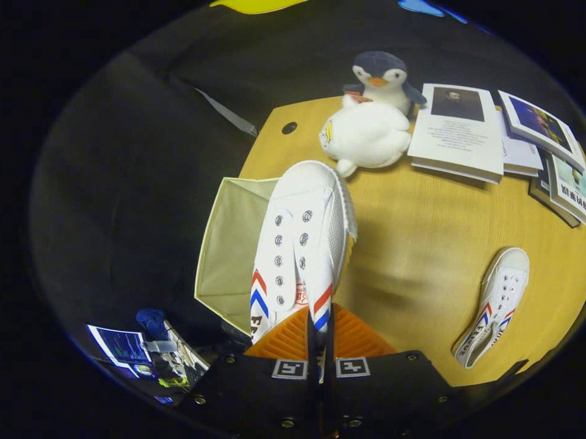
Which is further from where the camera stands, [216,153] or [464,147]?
[216,153]

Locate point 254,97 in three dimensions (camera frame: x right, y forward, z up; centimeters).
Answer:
(-16.4, 61.9, 52.9)

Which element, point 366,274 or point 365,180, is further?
point 365,180

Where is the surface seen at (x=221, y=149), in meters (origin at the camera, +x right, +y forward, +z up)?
(-0.313, 0.777, 0.342)

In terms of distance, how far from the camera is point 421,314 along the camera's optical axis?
0.230 meters

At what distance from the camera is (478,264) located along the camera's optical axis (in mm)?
198

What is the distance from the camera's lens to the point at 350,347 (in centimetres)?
8.0

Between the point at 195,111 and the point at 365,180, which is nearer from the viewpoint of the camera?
the point at 365,180

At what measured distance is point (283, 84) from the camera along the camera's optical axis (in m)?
0.522

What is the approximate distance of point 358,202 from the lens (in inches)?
14.19

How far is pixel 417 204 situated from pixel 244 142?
2.535ft

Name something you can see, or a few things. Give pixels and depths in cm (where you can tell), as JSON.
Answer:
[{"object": "white canvas shoe", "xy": [304, 237]}, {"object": "open beige storage box", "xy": [229, 244]}, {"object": "desk", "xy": [437, 244], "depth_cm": 25.2}]

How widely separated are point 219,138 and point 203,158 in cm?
11.6

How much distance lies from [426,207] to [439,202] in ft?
0.081

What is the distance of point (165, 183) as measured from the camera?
0.678 meters

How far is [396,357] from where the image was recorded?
0.056 meters

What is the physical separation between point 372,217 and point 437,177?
150 mm

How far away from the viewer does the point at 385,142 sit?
274mm
